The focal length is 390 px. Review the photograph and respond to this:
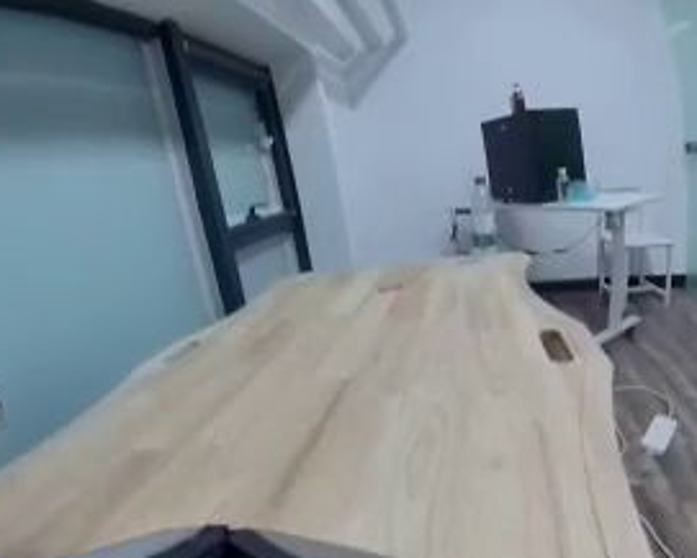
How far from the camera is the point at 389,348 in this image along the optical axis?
0.649 m

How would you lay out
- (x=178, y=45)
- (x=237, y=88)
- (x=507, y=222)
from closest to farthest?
(x=178, y=45), (x=237, y=88), (x=507, y=222)

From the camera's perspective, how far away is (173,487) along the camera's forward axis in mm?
335

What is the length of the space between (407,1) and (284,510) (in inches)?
140.42

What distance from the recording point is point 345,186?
237.3 centimetres

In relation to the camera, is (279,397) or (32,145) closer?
(279,397)

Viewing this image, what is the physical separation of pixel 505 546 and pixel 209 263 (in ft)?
4.718

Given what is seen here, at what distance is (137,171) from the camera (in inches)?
47.20

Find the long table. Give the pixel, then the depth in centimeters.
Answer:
(420, 412), 45.1 centimeters

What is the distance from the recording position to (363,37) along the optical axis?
2.772 meters

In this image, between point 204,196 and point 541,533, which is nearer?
point 541,533

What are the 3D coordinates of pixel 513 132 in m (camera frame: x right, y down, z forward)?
(0.933, -0.811, 2.210)

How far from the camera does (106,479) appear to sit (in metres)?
0.344

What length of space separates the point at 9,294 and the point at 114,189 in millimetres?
511

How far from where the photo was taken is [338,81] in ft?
9.612

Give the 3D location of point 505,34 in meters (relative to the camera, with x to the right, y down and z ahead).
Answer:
(1.250, -1.812, 2.831)

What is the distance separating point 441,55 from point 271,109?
61.92 inches

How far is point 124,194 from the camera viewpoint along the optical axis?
1128 mm
